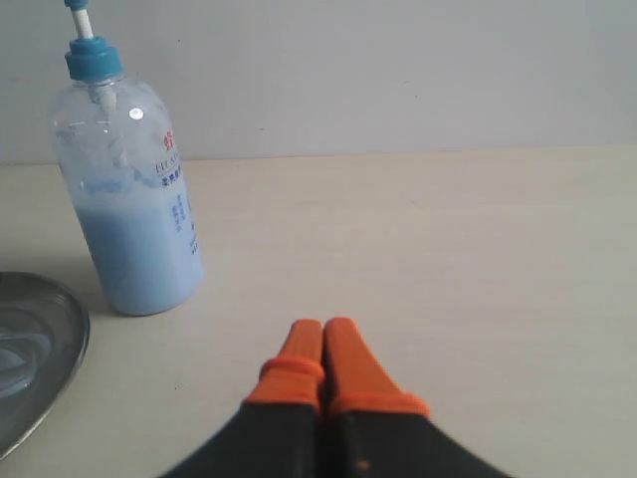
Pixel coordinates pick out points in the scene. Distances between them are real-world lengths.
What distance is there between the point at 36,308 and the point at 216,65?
369mm

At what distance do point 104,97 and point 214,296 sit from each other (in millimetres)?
193

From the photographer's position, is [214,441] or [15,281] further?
[15,281]

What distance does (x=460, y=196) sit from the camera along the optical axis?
0.58 m

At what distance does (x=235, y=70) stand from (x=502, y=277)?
42.4 cm

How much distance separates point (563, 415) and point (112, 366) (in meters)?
0.33

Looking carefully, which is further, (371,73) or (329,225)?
(371,73)

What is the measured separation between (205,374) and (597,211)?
0.44 meters

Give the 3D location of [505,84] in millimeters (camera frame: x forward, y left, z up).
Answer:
(643, -244, 177)

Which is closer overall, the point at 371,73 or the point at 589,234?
the point at 589,234

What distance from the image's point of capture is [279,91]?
663mm

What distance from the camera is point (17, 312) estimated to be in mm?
443

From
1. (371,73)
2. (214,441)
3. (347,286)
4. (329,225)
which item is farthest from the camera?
(371,73)

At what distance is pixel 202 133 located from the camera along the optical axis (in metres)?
0.70

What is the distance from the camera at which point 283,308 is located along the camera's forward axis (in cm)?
43.0

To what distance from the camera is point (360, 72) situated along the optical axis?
643mm

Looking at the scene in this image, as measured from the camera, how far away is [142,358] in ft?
1.27

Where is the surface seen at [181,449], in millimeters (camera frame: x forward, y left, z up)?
(318, 87, -147)

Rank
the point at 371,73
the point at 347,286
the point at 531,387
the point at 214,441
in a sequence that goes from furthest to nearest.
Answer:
the point at 371,73
the point at 347,286
the point at 531,387
the point at 214,441

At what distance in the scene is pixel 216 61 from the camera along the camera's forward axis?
646 mm

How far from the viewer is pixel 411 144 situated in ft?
2.29

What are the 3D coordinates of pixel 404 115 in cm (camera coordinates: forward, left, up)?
(67.2, -12.0, 14.4)

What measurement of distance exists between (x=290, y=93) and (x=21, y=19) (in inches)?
13.85
